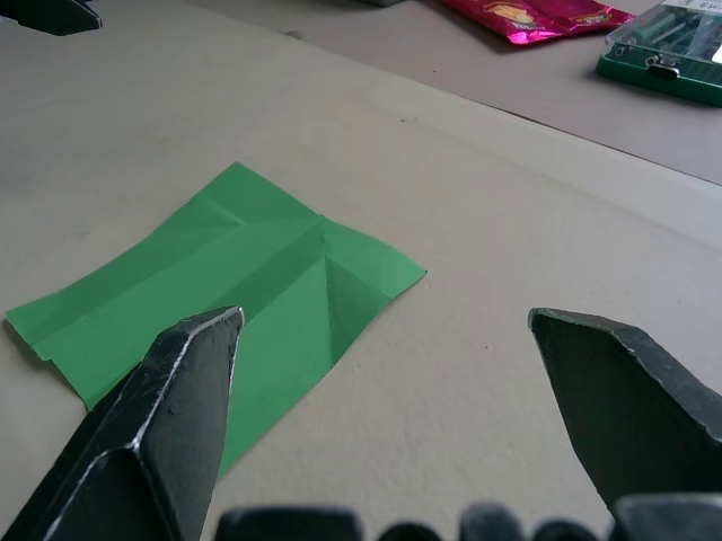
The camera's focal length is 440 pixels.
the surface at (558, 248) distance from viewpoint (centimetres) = 21.6
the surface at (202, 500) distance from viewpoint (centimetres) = 7.4
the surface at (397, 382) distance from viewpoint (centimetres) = 17.3
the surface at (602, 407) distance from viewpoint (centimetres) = 7.5
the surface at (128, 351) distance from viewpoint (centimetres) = 18.6
